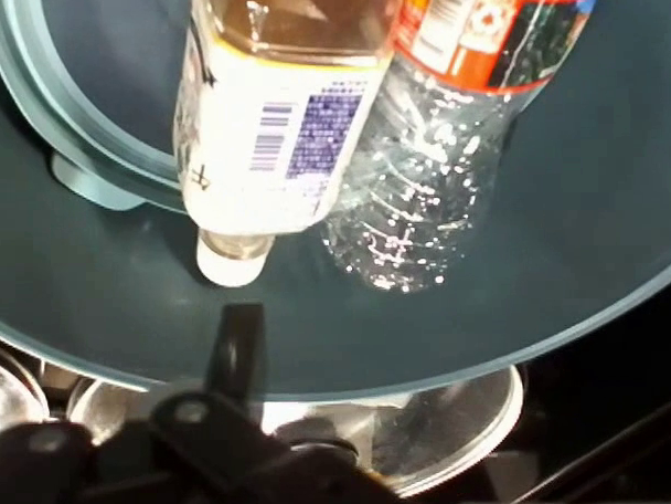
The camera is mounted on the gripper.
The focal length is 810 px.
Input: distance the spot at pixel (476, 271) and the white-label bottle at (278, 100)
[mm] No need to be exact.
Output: The distance separating the spot at pixel (476, 271) and the white-label bottle at (278, 100) is roughly 136 mm.
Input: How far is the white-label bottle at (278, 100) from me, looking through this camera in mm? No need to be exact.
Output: The camera sees the white-label bottle at (278, 100) at a depth of 245 mm.
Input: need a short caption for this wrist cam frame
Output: Plastic bottles in a blue-grey container
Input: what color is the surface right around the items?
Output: Dark blue-grey
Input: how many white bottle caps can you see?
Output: There's one white cap visible.
